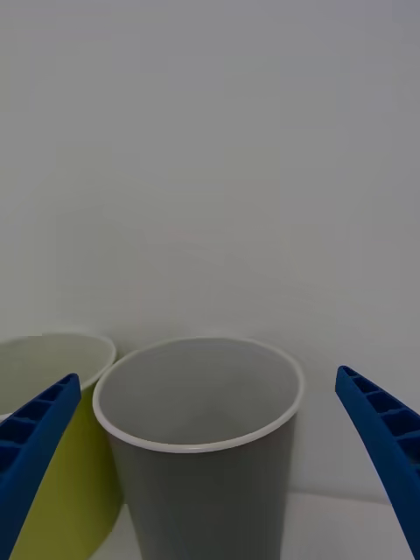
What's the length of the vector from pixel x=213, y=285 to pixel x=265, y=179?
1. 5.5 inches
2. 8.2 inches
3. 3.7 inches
1
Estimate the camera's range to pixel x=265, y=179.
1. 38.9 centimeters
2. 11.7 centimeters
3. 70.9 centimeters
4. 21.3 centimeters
1
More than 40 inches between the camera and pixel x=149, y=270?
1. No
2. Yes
1
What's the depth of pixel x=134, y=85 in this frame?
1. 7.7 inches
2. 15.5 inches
2
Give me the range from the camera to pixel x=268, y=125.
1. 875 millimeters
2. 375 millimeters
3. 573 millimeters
2
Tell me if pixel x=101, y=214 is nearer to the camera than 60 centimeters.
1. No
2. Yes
2
